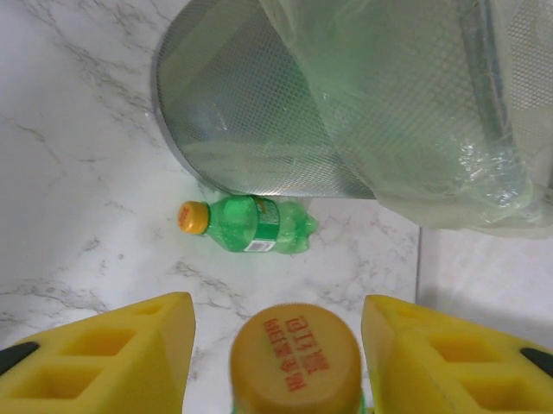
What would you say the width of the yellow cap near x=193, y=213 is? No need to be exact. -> roughly 0.03 m
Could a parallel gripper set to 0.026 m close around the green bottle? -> no
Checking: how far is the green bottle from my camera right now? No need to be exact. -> roughly 0.33 m
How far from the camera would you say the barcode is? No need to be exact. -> roughly 0.34 m
